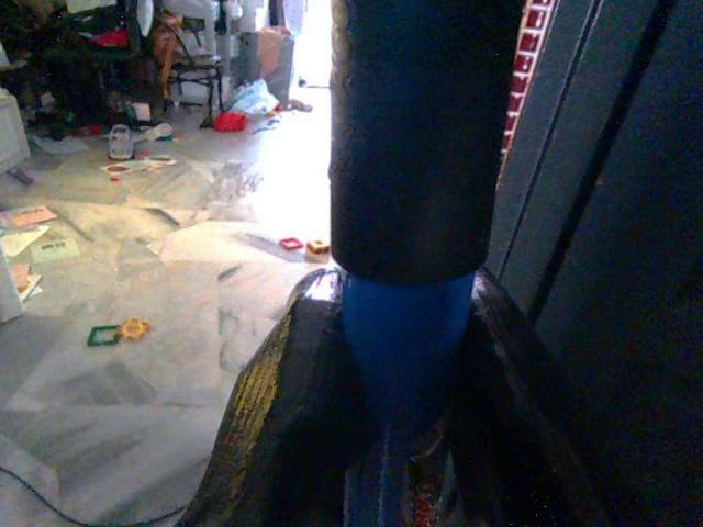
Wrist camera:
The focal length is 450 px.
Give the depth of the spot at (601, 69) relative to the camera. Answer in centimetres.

Somewhere near 41.3 centimetres.

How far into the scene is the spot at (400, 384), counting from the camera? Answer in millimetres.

Roughly 69 millimetres.

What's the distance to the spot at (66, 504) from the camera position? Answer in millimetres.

Depth: 774 millimetres.

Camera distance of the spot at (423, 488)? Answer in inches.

Approximately 3.0 inches.

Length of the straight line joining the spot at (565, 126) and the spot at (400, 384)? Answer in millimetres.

Looks like 456 millimetres.

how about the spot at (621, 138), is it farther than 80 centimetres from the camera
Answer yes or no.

No.

